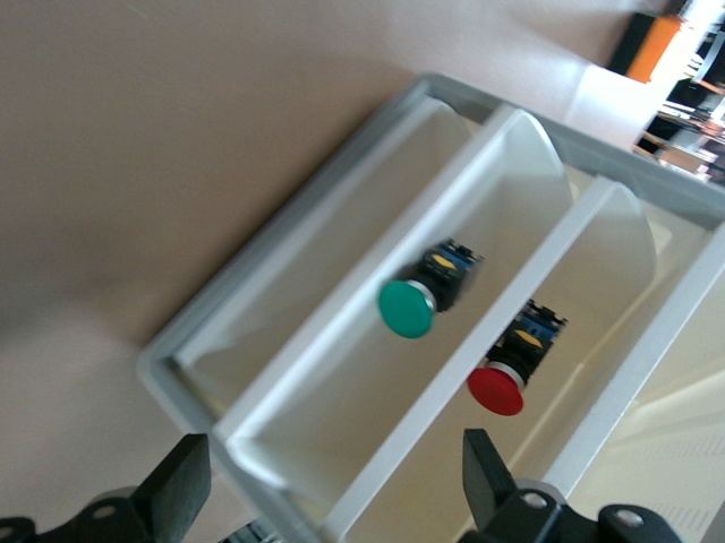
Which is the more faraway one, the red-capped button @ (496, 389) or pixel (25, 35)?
the red-capped button @ (496, 389)

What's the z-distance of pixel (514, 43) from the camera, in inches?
15.8 inches

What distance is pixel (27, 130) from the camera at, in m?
0.168 metres

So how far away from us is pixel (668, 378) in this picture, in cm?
39.7 centimetres

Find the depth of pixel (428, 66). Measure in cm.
32.7 centimetres

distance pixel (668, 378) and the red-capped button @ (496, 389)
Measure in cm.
23.8 centimetres

